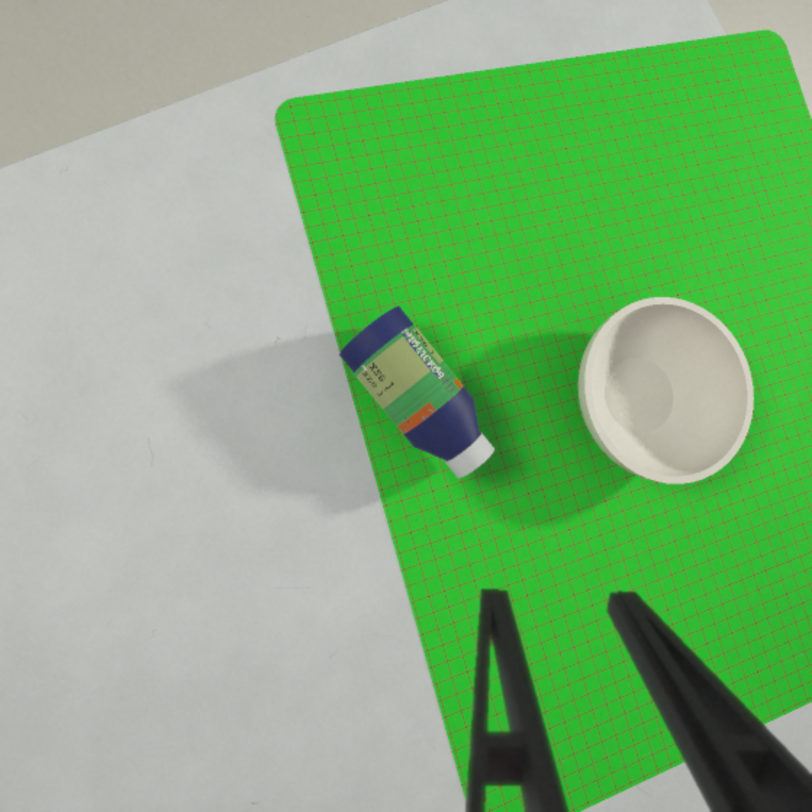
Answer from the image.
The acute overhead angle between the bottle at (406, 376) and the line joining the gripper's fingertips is 49°.
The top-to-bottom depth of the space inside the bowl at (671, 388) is 3.5 cm.
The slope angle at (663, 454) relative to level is 37°.
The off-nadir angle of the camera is 12°.
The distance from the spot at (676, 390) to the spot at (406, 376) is 21.6 cm.
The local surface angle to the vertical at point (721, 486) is 90°.
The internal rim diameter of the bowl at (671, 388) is 11.6 cm.
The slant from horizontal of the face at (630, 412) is 0°.
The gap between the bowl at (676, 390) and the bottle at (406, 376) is 6.5 cm.
